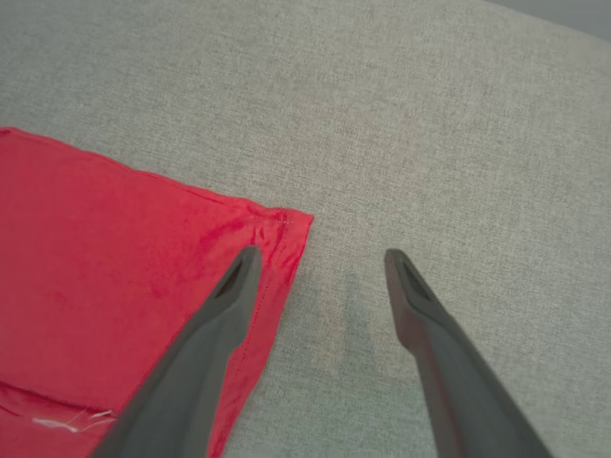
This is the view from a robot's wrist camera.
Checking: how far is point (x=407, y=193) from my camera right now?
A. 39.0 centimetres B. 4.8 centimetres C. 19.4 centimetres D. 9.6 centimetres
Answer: C
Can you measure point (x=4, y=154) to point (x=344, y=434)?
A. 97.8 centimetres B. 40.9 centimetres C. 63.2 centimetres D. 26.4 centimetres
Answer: D
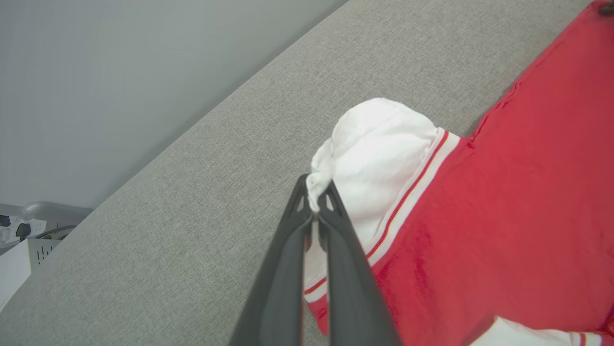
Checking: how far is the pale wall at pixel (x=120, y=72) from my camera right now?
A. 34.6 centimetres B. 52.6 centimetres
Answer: A
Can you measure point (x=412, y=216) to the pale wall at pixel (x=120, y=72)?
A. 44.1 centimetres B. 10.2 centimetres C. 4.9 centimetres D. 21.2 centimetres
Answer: A
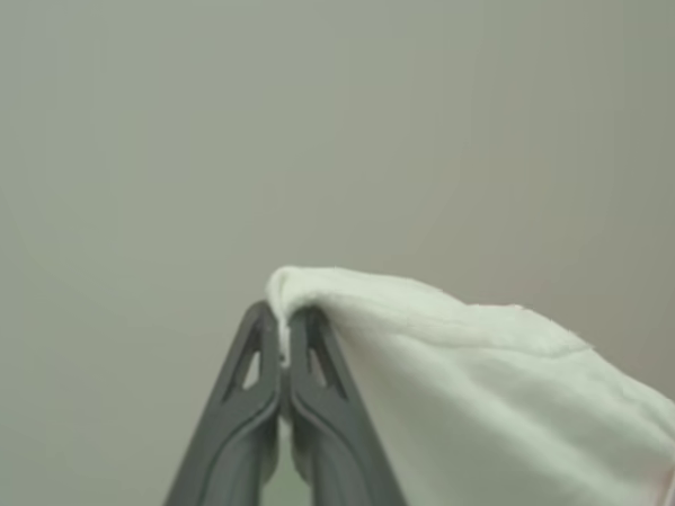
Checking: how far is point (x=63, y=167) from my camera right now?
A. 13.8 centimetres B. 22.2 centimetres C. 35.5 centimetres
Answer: C
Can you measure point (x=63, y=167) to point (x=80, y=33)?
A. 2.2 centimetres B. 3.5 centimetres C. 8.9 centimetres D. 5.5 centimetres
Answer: C
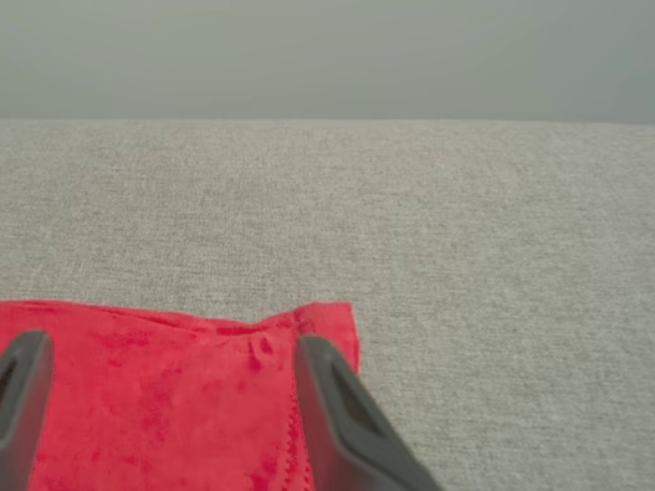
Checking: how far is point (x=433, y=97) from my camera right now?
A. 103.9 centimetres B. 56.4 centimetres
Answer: B
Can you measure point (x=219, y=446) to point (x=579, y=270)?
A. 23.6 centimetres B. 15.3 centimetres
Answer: B
